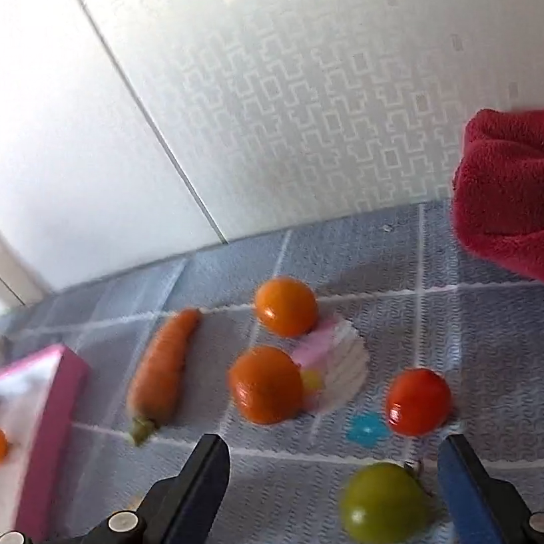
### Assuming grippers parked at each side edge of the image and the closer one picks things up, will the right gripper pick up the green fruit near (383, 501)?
yes

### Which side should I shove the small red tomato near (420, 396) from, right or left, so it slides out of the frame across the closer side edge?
left

